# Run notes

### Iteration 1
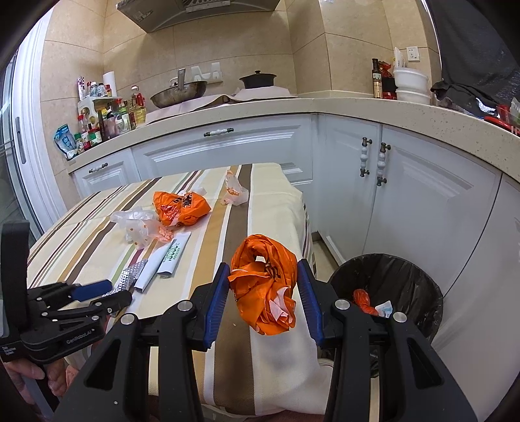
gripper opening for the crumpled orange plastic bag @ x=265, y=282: 3.5 centimeters

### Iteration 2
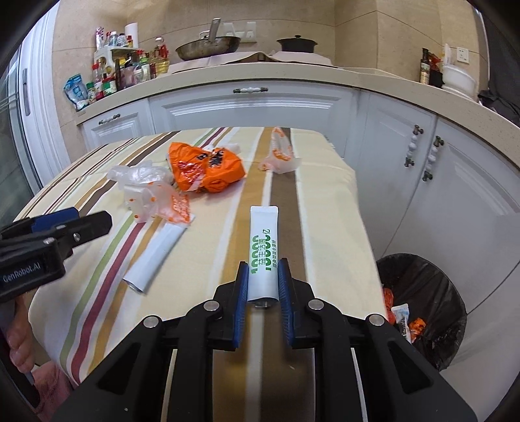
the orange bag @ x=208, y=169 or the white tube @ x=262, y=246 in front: The white tube
